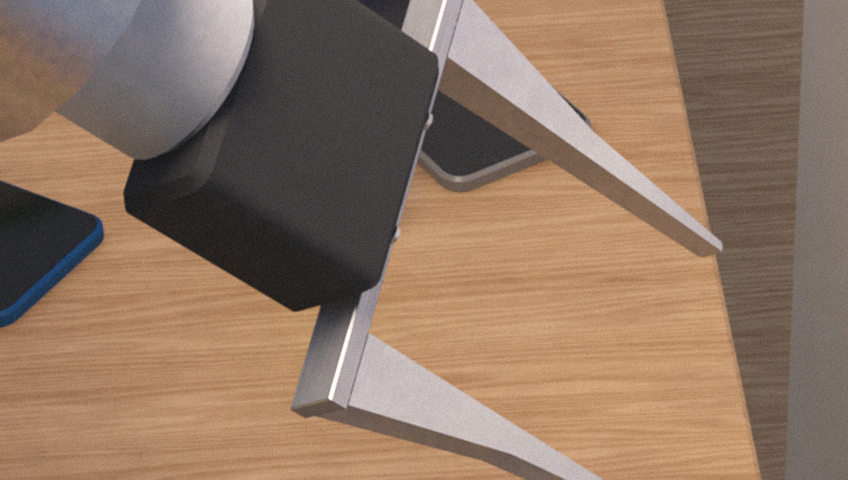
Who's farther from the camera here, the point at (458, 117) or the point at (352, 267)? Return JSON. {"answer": "point at (458, 117)"}
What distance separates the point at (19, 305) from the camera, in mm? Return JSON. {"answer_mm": 1165}
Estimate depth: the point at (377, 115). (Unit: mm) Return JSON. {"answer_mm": 750}
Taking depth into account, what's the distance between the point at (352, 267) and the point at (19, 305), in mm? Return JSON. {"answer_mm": 452}
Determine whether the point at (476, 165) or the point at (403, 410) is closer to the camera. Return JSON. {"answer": "point at (403, 410)"}
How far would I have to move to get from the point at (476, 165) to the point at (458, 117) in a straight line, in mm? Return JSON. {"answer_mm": 35}
